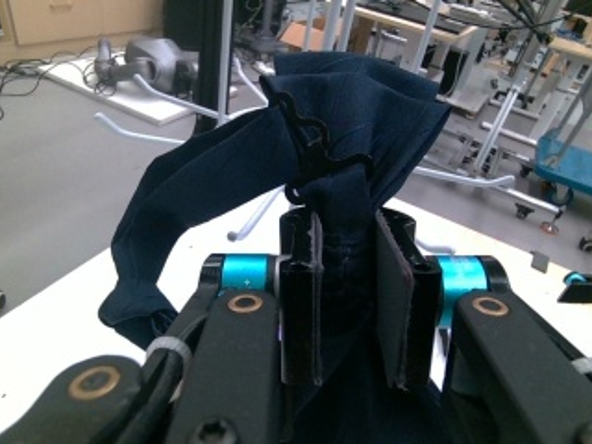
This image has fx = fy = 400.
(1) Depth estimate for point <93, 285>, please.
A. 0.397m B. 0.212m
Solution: A
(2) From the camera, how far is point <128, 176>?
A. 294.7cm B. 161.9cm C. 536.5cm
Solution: B
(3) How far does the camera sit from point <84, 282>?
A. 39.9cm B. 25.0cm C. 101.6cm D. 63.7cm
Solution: A
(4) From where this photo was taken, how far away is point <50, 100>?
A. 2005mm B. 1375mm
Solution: A
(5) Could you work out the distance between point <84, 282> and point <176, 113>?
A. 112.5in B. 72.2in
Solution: B
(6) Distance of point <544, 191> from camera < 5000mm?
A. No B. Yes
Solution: B
